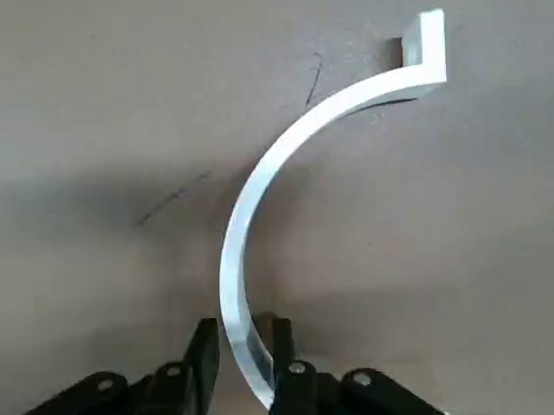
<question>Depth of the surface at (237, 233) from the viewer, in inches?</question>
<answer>5.4 in</answer>
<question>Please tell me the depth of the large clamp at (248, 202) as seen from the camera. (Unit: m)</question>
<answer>0.137 m</answer>
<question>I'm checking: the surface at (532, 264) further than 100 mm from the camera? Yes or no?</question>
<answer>yes</answer>
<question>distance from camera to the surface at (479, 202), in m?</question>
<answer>0.154 m</answer>
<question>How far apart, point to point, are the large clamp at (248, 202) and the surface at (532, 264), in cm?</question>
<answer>12.1 cm</answer>
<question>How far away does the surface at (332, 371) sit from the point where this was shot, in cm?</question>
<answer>16.5 cm</answer>
